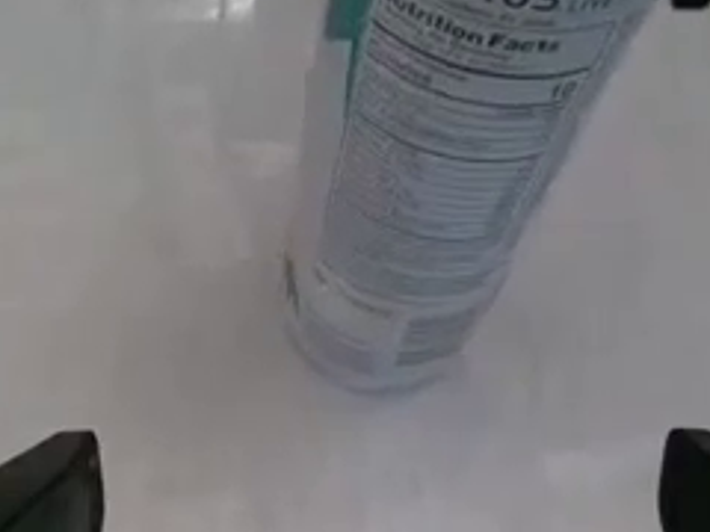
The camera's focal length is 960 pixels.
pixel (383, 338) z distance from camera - 0.235 metres.
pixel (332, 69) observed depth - 0.184 metres.
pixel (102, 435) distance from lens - 0.247 metres.
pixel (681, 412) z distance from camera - 0.275 metres.
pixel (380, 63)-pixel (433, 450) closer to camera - Pixel (380, 63).
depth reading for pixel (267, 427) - 0.255 metres.
